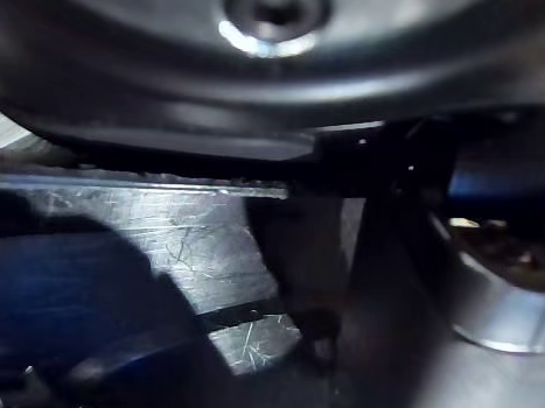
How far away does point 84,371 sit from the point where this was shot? Depth: 11.0 cm.
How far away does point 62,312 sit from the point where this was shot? Depth: 10.5 cm.
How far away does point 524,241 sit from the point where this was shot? Depth: 4.0 cm.
